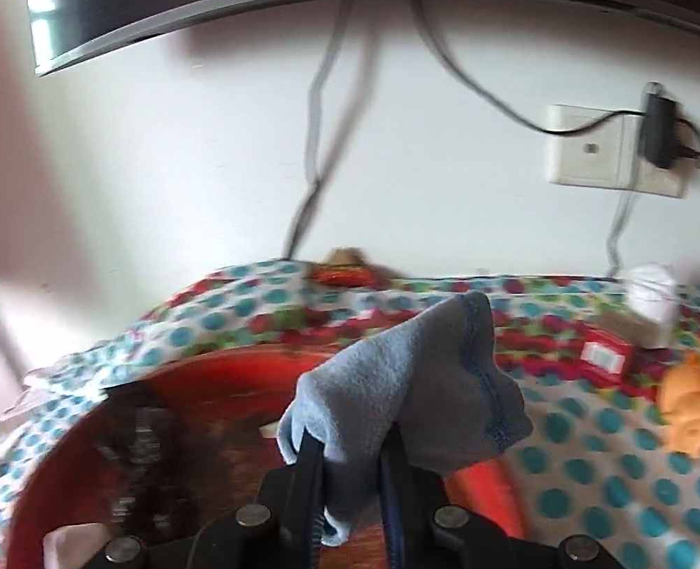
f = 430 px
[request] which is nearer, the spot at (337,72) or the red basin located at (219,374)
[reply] the red basin located at (219,374)
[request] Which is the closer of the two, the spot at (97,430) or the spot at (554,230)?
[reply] the spot at (97,430)
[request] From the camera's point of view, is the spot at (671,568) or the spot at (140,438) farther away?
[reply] the spot at (140,438)
